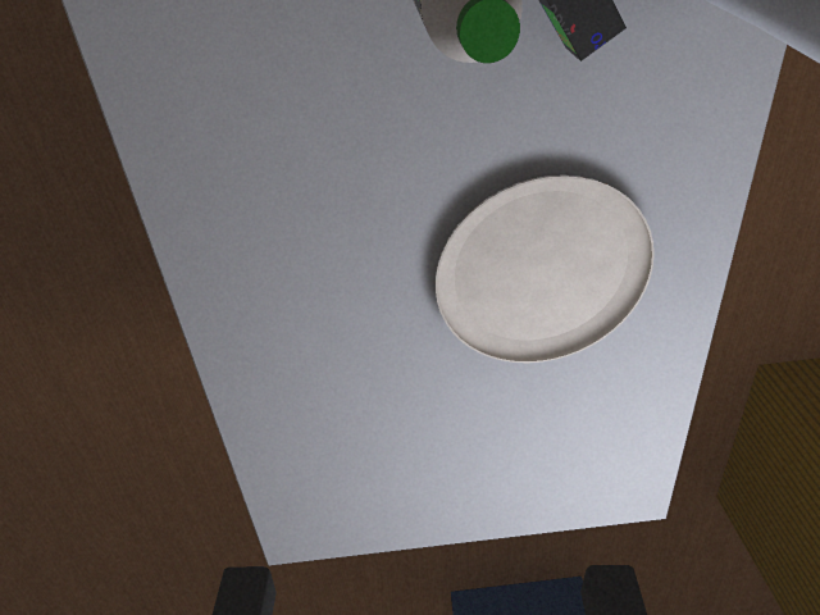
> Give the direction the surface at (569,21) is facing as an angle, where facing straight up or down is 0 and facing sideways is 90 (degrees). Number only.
1
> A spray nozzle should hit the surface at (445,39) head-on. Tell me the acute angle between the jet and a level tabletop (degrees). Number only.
24
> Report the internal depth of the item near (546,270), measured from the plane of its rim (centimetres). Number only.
1.3
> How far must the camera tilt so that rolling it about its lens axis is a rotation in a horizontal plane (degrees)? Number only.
36
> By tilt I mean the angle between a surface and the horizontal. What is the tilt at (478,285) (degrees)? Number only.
0
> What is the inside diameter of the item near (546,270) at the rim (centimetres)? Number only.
20.0
